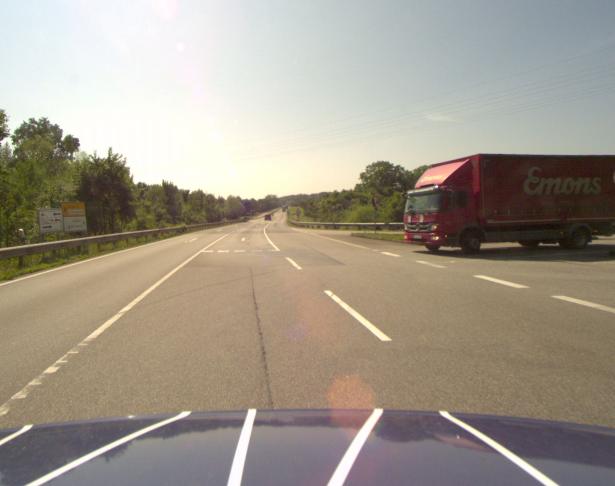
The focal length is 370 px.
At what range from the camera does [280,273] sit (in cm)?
1044

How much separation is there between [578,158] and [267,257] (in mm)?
12256

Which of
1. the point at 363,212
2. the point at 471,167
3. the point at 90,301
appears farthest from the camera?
the point at 363,212

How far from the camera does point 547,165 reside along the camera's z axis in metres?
15.3

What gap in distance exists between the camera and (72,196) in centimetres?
2340

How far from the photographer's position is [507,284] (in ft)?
30.1

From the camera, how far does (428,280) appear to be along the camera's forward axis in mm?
9558

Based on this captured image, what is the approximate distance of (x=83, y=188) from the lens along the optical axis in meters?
23.8

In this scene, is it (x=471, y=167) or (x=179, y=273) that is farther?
(x=471, y=167)

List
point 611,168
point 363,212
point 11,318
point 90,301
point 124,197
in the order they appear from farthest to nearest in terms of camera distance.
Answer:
point 363,212
point 124,197
point 611,168
point 90,301
point 11,318

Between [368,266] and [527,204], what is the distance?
7105 mm

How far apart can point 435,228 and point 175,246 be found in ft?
43.8

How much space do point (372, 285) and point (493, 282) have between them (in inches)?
108

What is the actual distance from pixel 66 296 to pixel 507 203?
14500 mm

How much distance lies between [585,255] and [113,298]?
49.8 feet

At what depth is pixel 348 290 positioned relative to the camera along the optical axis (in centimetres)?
822

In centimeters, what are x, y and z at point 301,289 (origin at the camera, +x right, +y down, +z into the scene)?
(-21, 101, 825)

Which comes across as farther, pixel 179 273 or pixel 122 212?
pixel 122 212

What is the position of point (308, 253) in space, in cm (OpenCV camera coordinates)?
(-11, 43, 1601)

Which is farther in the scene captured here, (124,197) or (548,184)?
(124,197)

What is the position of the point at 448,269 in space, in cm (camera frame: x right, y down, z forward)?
(384, 71, 1139)

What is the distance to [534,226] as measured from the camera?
53.4 feet

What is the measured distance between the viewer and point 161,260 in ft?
44.6
